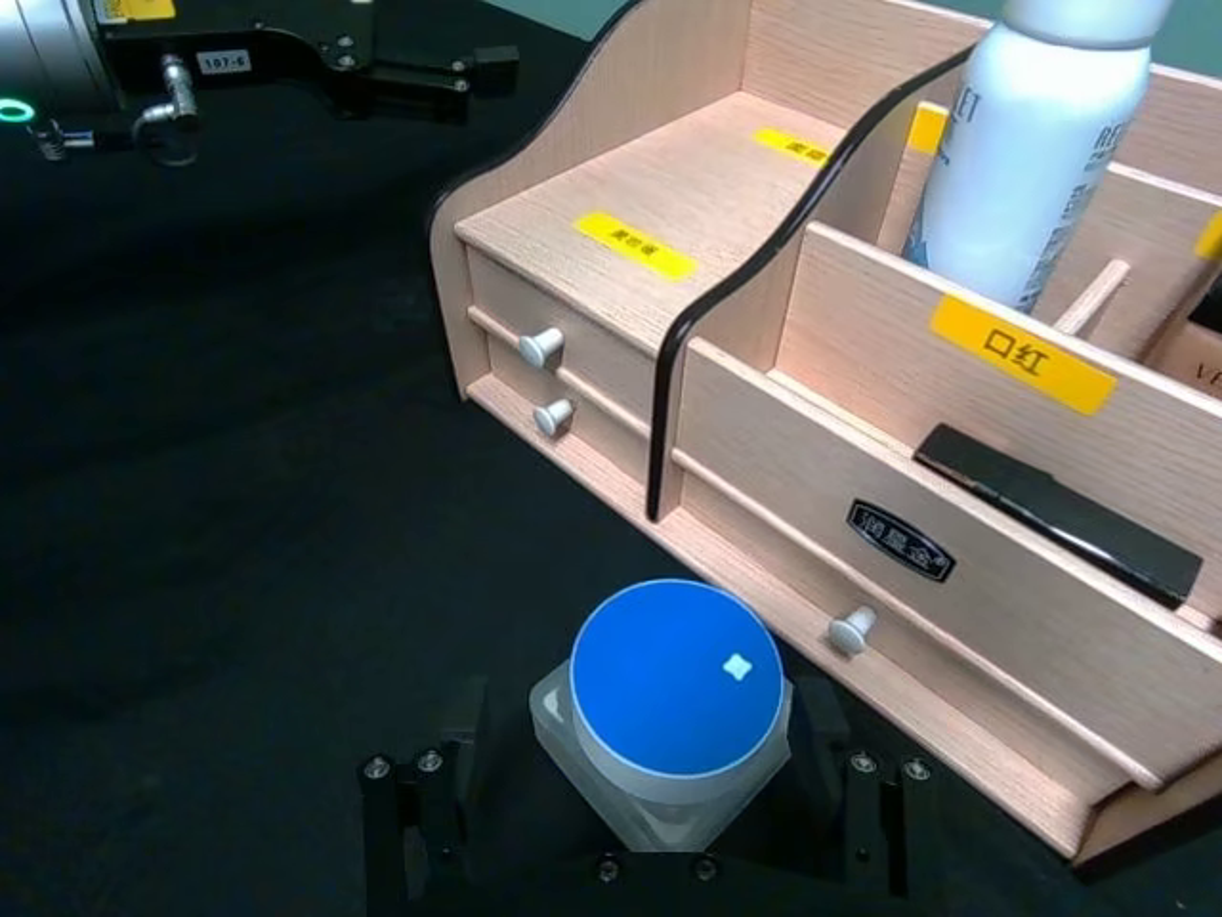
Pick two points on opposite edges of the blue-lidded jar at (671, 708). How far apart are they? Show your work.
Physical span: about 6.8 cm
Edges: (583, 797), (758, 622)
Apparent span = sqrt((758 - 583)^2 + (797 - 622)^2) = 247 px
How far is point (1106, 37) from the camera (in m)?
0.175
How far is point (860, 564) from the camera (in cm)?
21.9
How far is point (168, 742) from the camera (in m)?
0.232
